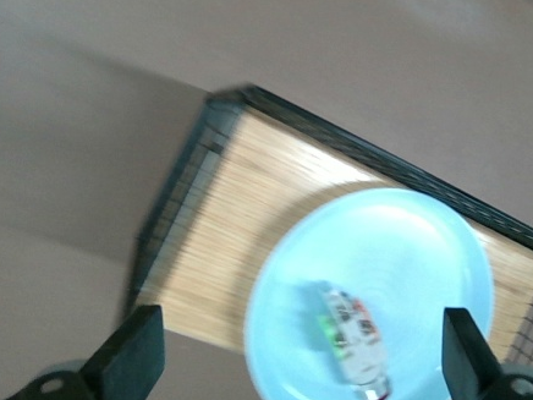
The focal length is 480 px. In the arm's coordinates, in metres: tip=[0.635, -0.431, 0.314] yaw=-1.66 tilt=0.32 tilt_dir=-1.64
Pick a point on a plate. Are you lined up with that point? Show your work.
Plate: pixel (393, 246)
Going straight down, the gripper lands at: (243, 231)
Offset right in the image ≈ 0.106 m
Offset up in the image ≈ -0.020 m
Image right, in the arm's axes = (cos(yaw), sin(yaw)) = (cos(-1.66), sin(-1.66)) = (-0.089, -0.996)
Image up, in the arm's axes = (-sin(yaw), cos(yaw)) = (0.996, -0.089)
Move = offset right × image right + offset up × image up = 0.106 × (-0.089, -0.996) + (-0.020) × (0.996, -0.089) = (-0.029, -0.104) m
Target = tip + move = (0.635, -0.431) + (-0.029, -0.104) = (0.606, -0.535) m
Distance to move = √((-0.029)² + (-0.104)²) = 0.108 m
Lined up (within 0.02 m)? 0.108 ≥ 0.02, so no
